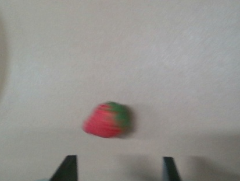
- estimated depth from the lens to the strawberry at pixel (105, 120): 7.8in
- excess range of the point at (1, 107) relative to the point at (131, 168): 3.4in
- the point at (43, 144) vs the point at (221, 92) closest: The point at (221, 92)
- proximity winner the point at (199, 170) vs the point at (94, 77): The point at (199, 170)
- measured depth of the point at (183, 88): 7.2in
